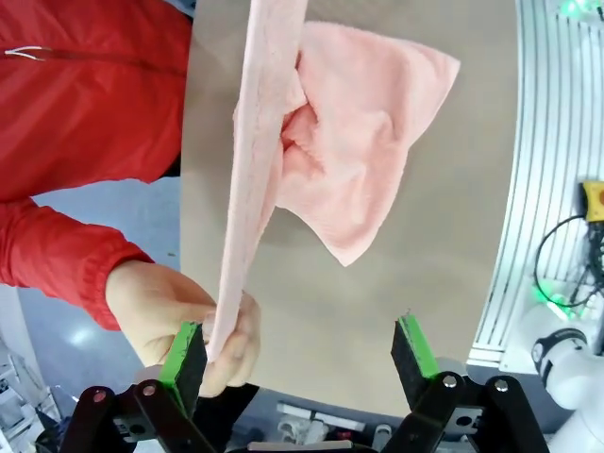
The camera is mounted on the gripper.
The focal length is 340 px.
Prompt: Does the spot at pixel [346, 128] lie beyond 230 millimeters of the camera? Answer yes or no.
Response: Yes.

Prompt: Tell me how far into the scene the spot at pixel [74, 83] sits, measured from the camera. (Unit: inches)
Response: That's 14.8 inches.

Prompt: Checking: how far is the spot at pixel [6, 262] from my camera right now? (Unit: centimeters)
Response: 34.4 centimeters.

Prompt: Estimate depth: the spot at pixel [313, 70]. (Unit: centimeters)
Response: About 42.7 centimeters.

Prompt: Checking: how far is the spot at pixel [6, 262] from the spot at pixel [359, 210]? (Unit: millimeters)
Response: 556 millimeters

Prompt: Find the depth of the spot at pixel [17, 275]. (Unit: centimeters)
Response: Depth: 34.9 centimeters.

